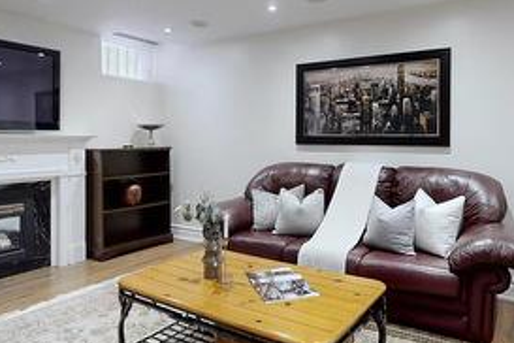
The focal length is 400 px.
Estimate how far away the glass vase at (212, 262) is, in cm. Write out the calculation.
Edge pixels: (215, 238), (213, 281)
Real size ≈ 25.1 cm
Apparent size = sqrt((215 - 213)^2 + (281 - 238)^2) = 43 px
Depth = focal length * real size / apparent size = 400 * 25.1 / 43 = 233.5 cm
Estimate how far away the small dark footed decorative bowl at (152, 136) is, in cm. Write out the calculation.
Edge pixels: (136, 127), (164, 127)
Real size ≈ 34.9 cm
Apparent size = 164 - 136 = 28 px
Depth = focal length * real size / apparent size = 400 * 34.9 / 28 = 498.6 cm
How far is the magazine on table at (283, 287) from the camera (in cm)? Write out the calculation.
Edge pixels: (247, 273), (318, 295)
Real size ≈ 40.9 cm
Apparent size = sqrt((318 - 247)^2 + (295 - 273)^2) = 74 px
Depth = focal length * real size / apparent size = 400 * 40.9 / 74 = 221.1 cm
